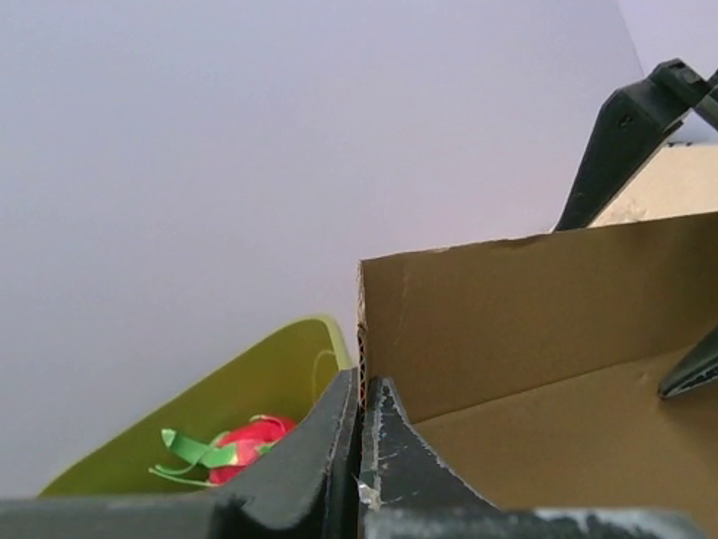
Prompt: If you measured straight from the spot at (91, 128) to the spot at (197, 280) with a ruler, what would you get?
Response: ~6.9 inches

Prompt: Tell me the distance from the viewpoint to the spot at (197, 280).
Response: ~24.3 inches

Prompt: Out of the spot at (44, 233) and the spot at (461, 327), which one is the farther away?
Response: the spot at (44, 233)

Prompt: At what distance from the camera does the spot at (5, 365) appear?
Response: ~22.0 inches

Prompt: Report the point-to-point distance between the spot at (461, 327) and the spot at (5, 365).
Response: ~20.9 inches

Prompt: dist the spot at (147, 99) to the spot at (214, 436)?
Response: ~13.5 inches

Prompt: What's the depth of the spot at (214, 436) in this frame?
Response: ~23.7 inches

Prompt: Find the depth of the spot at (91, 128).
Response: ~22.1 inches

